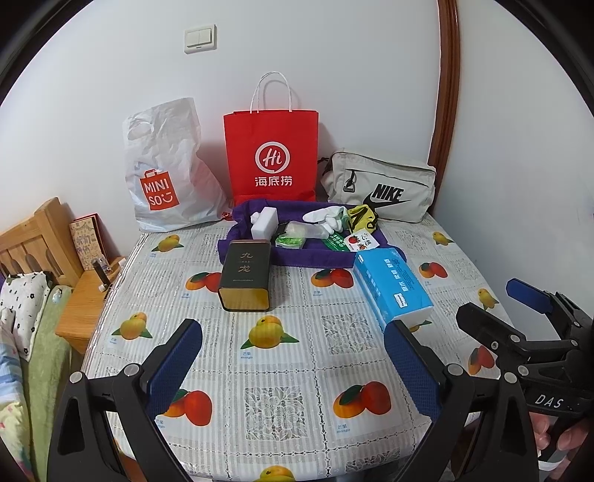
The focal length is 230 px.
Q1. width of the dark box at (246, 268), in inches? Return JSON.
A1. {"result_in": 3.0}

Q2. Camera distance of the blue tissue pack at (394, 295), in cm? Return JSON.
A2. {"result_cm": 33.4}

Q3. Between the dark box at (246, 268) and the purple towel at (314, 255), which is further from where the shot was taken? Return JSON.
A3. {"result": "purple towel"}

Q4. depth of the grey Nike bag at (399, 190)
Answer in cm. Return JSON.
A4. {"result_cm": 57.1}

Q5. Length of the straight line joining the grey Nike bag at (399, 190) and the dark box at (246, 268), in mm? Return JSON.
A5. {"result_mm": 475}

